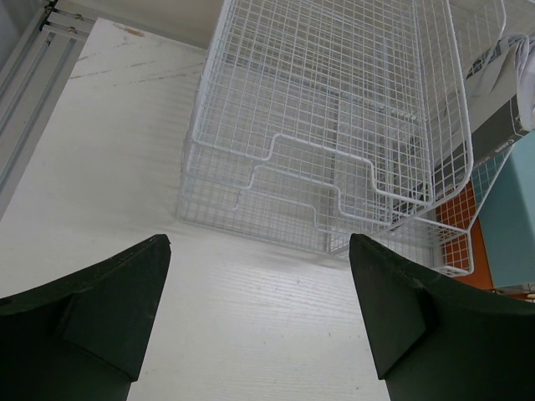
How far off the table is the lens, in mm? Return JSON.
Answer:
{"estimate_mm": 426}
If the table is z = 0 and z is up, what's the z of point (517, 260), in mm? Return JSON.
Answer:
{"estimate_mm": 122}
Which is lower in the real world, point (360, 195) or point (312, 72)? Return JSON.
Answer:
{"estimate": "point (360, 195)"}
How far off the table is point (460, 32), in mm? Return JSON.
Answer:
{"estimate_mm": 190}
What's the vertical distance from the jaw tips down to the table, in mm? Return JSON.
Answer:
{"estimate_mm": 285}
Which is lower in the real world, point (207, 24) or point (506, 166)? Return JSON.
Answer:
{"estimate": "point (207, 24)"}
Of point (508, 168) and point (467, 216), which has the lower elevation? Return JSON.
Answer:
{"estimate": "point (467, 216)"}
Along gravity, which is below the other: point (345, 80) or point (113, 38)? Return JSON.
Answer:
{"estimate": "point (113, 38)"}
